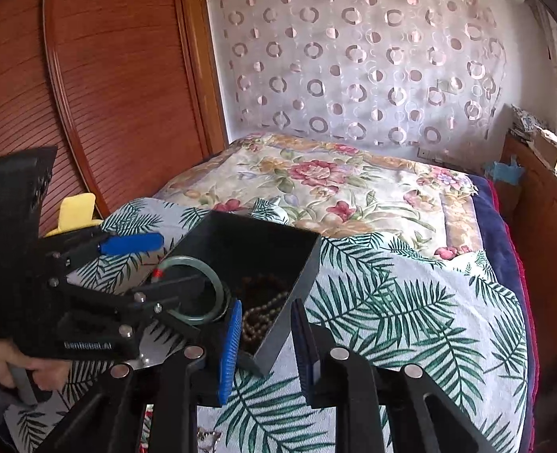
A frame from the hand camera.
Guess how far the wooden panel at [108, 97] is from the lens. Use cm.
Roughly 69.3 cm from the viewpoint.
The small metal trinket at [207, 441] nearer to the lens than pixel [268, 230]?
yes
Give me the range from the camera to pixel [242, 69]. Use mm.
I'd say 1820 mm.
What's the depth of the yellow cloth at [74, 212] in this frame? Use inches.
It's about 19.4 in away.
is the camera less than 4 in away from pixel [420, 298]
no
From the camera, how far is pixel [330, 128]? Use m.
Roughly 1.884 m.
